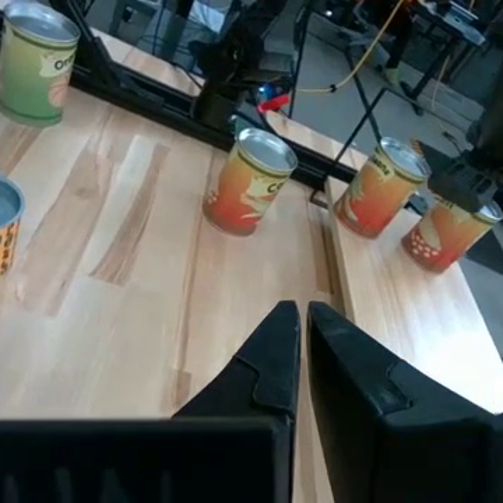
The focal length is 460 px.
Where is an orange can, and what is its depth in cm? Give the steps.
Pixel: (390, 176)
Opposite edges: (353, 229), (411, 149)
Span in the image = sqrt((411 - 353)**2 + (229 - 149)**2) = 99 px
Actual span ~ 11.2 cm
Distance from the camera = focal length * actual span / span in the image = 460 * 11.2 / 99 = 52.0 cm
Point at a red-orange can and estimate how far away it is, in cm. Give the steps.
Pixel: (449, 228)
Opposite edges: (431, 208), (470, 246)
Span in the image = sqrt((470 - 431)**2 + (246 - 208)**2) = 54 px
Actual span ~ 6.5 cm
Distance from the camera = focal length * actual span / span in the image = 460 * 6.5 / 54 = 55.4 cm
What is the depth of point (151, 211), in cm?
47.2
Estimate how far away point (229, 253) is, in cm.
48.2
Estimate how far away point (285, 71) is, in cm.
55.6
